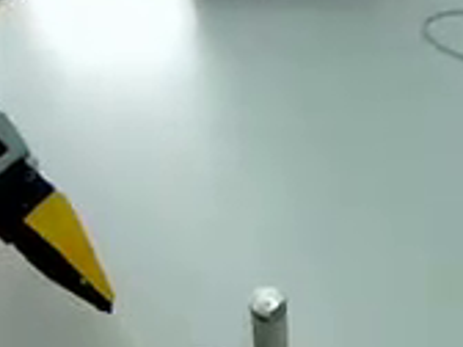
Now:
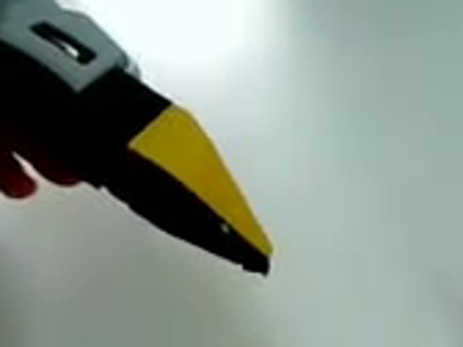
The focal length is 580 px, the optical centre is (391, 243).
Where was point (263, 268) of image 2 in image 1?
[108, 309]
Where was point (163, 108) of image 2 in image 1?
[49, 193]
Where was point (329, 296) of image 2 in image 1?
[160, 321]
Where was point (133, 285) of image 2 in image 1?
[32, 305]
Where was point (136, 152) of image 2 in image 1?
[28, 226]
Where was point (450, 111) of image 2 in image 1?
[283, 178]
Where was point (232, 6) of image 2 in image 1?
[138, 67]
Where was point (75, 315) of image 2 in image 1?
out of view
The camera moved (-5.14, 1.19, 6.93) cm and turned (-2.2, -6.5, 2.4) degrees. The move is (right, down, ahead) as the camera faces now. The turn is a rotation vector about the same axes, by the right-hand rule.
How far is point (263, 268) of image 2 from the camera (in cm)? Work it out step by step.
In image 1: (108, 309)
Lens distortion: too large to triangulate
Depth: about 14.1 cm
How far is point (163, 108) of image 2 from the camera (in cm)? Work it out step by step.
In image 1: (49, 193)
Lens distortion: too large to triangulate
Depth: about 13.5 cm
